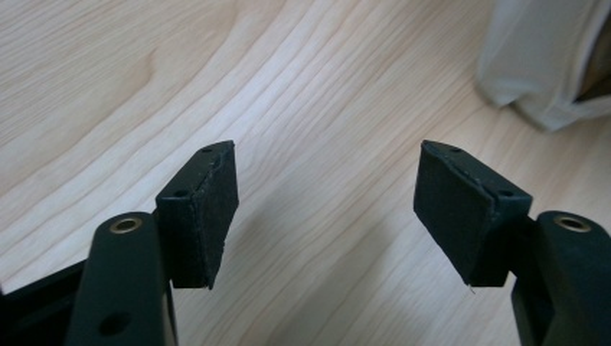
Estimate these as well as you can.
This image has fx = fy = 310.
Q1. Does the gap between the lens and point <147, 56> exceed 100 mm? (yes/no)
A1. yes

Q2. How far does the camera sit from point <531, 45>? Tell me briefly.
A2. About 122 mm.

Q3. Tell me the distance from the viewpoint to point <114, 113>. Tell me briefly.
A3. Somewhere near 130 mm.

Q4. Report the point-to-point distance between point <133, 175> and point <531, 45>. Tell me briefly.
A4. The distance is about 164 mm.

Q5. Find the distance between point <133, 175> and the camera. Tell me briefly.
A5. 120 mm from the camera.

Q6. Of the two, point <281, 221> and point <211, 182>, which one is farther back? Tell me briefly.
A6. Point <281, 221>.

